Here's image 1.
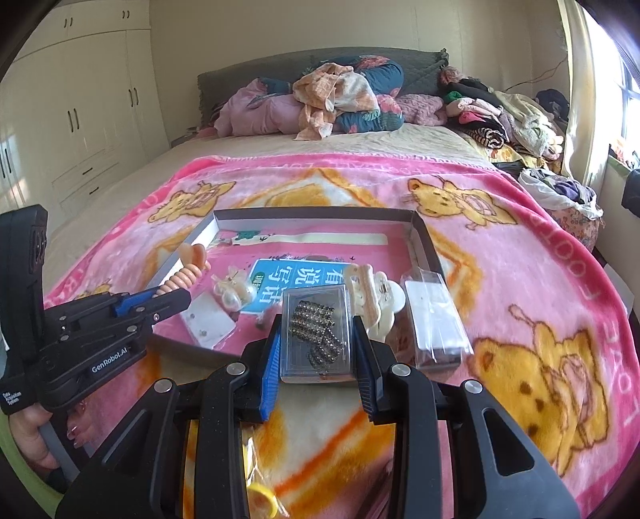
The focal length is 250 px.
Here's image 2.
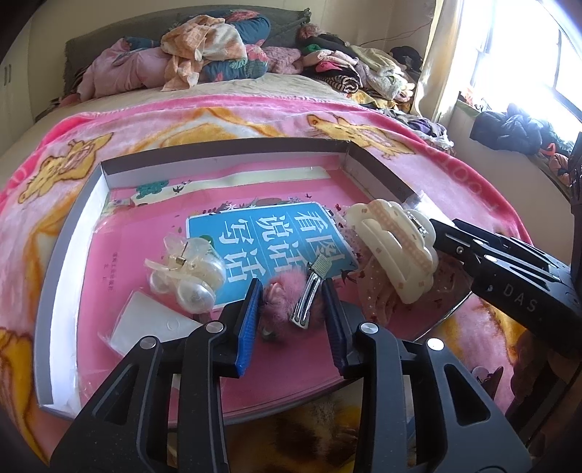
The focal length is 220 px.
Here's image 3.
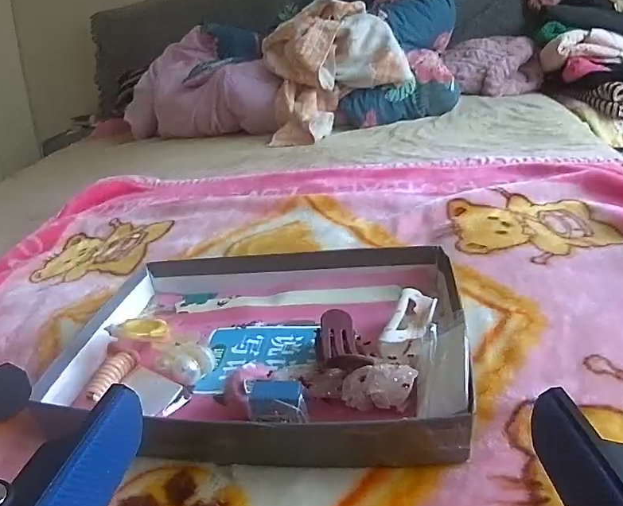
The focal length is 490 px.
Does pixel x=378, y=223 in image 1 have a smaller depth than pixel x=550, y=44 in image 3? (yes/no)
yes
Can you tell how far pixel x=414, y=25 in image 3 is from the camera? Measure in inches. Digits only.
51.1
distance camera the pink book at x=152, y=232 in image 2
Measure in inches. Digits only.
6.2
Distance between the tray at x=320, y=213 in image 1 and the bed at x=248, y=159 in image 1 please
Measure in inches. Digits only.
19.6
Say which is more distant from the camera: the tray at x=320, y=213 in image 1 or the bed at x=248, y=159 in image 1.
bed
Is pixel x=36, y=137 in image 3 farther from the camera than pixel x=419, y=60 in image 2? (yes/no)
yes
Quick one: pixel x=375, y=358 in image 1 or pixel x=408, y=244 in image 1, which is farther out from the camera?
pixel x=408, y=244 in image 1
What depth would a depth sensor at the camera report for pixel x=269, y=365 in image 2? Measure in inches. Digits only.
4.2
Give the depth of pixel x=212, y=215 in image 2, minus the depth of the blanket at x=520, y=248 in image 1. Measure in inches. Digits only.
-4.0
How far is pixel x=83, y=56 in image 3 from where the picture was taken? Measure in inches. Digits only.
96.8
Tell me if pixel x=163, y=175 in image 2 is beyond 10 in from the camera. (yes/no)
no
